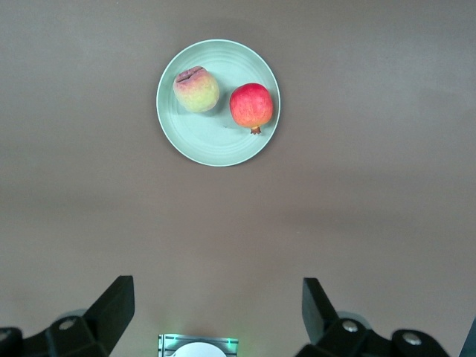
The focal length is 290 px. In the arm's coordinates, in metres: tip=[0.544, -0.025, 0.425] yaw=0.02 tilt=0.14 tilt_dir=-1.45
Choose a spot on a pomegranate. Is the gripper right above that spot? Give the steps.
Pomegranate: pixel (250, 100)
Going straight down, the gripper lands at: (228, 157)
Offset right in the image ≈ 0.038 m
Offset up in the image ≈ 0.105 m
Image right, in the arm's axes = (cos(yaw), sin(yaw)) = (cos(0.02), sin(0.02)) = (1.000, 0.020)
Image up, in the arm's axes = (-sin(yaw), cos(yaw)) = (-0.020, 1.000)
Move = offset right · image right + offset up · image up = 0.038 · (1.000, 0.020) + 0.105 · (-0.020, 1.000) = (0.036, 0.106) m
Target = tip + move = (0.544, -0.025) + (0.036, 0.106) = (0.580, 0.081) m
Length of the move = √(0.036² + 0.106²) = 0.112 m
Lined up (within 0.02 m)? 0.112 ≥ 0.02, so no
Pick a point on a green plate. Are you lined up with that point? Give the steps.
Green plate: pixel (209, 137)
Going straight down, the gripper lands at: (228, 157)
Offset right in the image ≈ -0.037 m
Offset up in the image ≈ 0.038 m
Image right, in the arm's axes = (cos(yaw), sin(yaw)) = (cos(0.02), sin(0.02)) = (1.000, 0.020)
Image up, in the arm's axes = (-sin(yaw), cos(yaw)) = (-0.020, 1.000)
Move = offset right · image right + offset up · image up = -0.037 · (1.000, 0.020) + 0.038 · (-0.020, 1.000) = (-0.038, 0.037) m
Target = tip + move = (0.544, -0.025) + (-0.038, 0.037) = (0.506, 0.012) m
Length of the move = √((-0.038)² + 0.037²) = 0.053 m
Lined up (within 0.02 m)? 0.053 ≥ 0.02, so no
